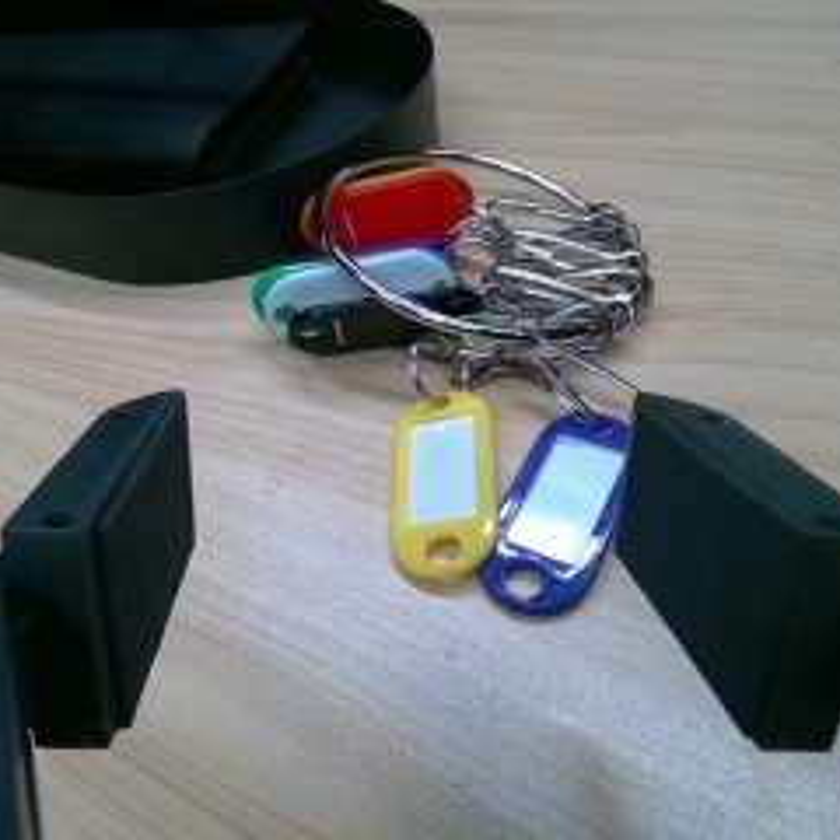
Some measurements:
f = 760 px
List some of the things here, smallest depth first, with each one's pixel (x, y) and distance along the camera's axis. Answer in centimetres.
- blue key tag: [558, 516]; 14.6 cm
- yellow key tag: [442, 516]; 14.9 cm
- metal key ring: [397, 302]; 17.3 cm
- red key tag: [418, 204]; 20.9 cm

